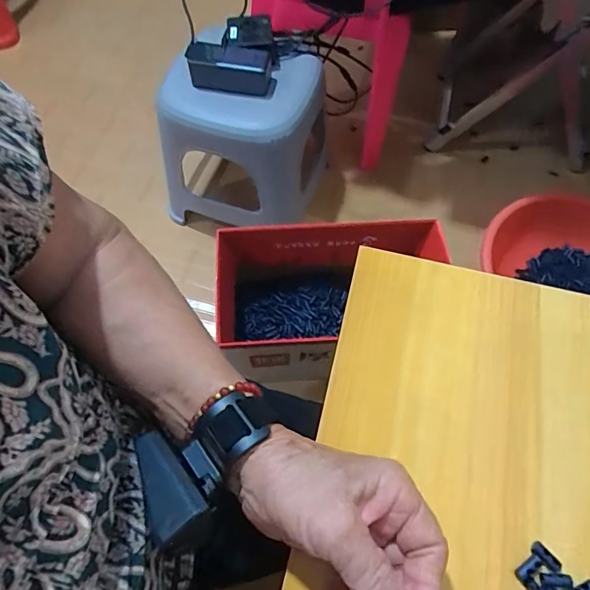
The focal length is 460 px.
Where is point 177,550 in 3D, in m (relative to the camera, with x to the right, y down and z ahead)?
(-0.094, 0.204, 0.369)

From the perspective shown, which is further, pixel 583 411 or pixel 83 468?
pixel 583 411

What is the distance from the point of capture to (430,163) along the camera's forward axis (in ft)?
3.756

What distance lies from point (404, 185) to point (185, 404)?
1.054m

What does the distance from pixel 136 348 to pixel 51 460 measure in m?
0.084

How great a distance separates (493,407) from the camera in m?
0.353

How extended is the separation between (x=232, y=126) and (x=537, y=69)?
0.647 meters

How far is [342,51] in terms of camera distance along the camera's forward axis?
2.917 ft

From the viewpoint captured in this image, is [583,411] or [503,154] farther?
[503,154]

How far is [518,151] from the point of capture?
1.129 m

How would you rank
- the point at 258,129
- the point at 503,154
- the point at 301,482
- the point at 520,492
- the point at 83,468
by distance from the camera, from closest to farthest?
the point at 301,482
the point at 83,468
the point at 520,492
the point at 258,129
the point at 503,154

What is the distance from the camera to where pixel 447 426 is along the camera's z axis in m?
0.348

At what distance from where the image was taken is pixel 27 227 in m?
0.253

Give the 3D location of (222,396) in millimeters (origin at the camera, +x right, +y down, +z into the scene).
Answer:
(-45, 62, 283)

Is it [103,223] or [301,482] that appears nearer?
[301,482]

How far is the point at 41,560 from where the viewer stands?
0.241 metres

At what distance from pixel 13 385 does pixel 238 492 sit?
140 mm

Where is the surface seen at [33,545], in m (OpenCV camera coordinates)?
(-0.130, 0.125, 0.230)

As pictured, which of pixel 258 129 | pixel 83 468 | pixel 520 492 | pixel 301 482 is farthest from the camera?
pixel 258 129

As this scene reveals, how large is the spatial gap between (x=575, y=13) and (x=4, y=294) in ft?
3.970

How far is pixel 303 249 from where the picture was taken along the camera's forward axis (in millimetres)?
829

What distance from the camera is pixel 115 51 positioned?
1733 millimetres

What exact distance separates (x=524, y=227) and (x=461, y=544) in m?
0.827
